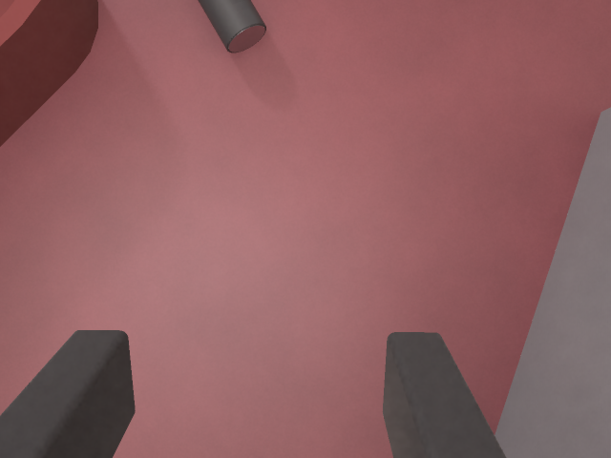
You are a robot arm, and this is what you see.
### Distance of pixel [601, 228] from the lens? Round it.
0.18 m

### Where along the depth axis is pixel [155, 10], counting from the camera? Round it.
0.22 m

### what depth is pixel [444, 244] at
Round it.
0.21 m

### What's the camera's distance to pixel [193, 307]? Round it.
0.21 m

### Tell me how far it is between pixel [154, 51] and pixel [545, 371]. Round it.
0.20 m

### How far away from the viewer does pixel [216, 447] sit? Round it.
0.20 m

